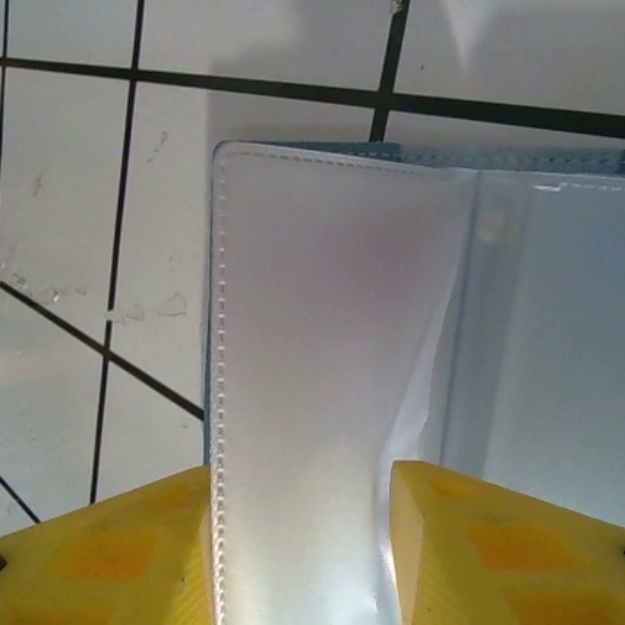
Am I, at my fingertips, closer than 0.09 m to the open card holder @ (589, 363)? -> Yes
